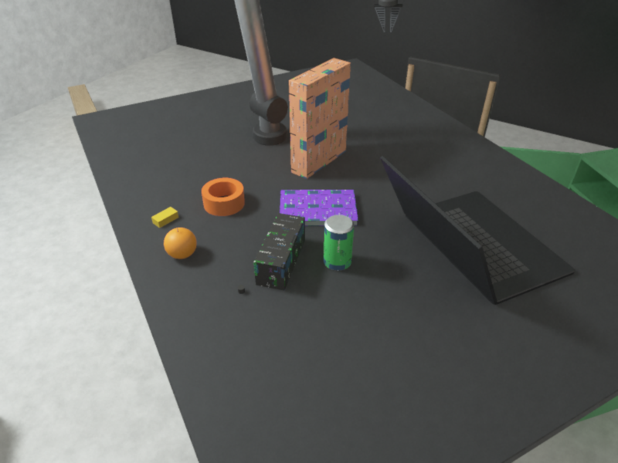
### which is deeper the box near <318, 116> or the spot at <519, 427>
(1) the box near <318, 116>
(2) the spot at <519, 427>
(1)

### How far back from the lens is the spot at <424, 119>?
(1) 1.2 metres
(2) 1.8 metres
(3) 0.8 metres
(2)

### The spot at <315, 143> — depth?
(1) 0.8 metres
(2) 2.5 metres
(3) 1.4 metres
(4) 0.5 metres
(3)

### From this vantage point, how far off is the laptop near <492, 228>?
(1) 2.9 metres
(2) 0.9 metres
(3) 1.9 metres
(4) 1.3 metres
(4)

